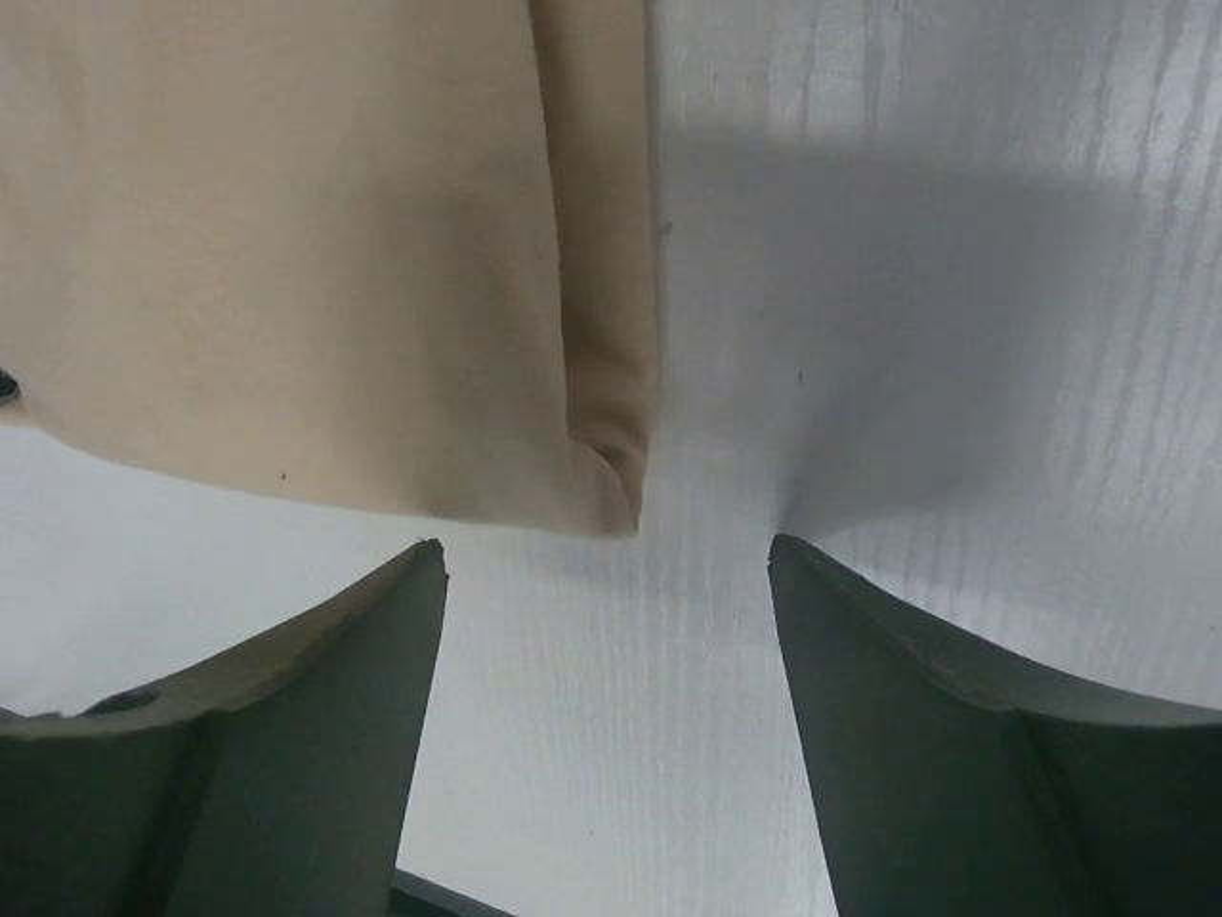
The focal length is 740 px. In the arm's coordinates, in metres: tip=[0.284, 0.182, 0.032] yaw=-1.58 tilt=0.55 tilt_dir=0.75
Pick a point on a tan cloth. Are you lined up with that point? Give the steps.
Tan cloth: pixel (329, 243)
Where the gripper would land: (643, 513)
Error right in the image ≈ -0.069 m
Error up in the image ≈ 0.054 m
Image right, in the arm's axes = (cos(yaw), sin(yaw)) = (cos(-1.58), sin(-1.58)) = (-0.009, -1.000)
Image up, in the arm's axes = (-sin(yaw), cos(yaw)) = (1.000, -0.009)
Move = error right · image right + error up · image up = -0.069 · (-0.009, -1.000) + 0.054 · (1.000, -0.009) = (0.055, 0.069) m
Target = tip + move = (0.284, 0.182) + (0.055, 0.069) = (0.339, 0.251) m
Distance to move = √(0.055² + 0.069²) = 0.088 m
Lined up (within 0.02 m)? 0.088 ≥ 0.02, so no
